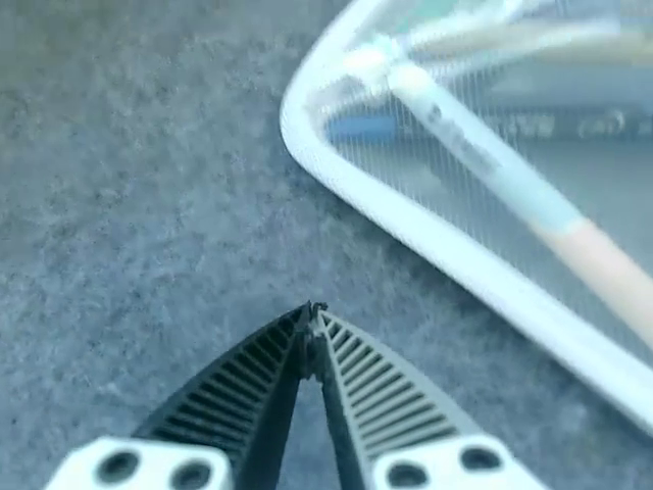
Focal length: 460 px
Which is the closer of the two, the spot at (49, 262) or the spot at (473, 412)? The spot at (473, 412).
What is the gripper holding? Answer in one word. Nothing
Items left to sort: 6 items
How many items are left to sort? There are 6 items left to sort.
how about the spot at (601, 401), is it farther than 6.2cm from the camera Yes.
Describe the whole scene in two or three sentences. Two dark, ribbed gripper fingers with white mounts reach in from the bottom of the view, their tips together. Beneath them is a mottled grey-blue surface. At the upper right is a see-through mesh pouch with a thick white border, containing several slim pen-like items, one of them pale blue and pinkish.
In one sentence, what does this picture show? A robot gripper with ribbed fingers is over a mottled grey-blue surface, near a white-edged mesh pouch with pen-like items in it.
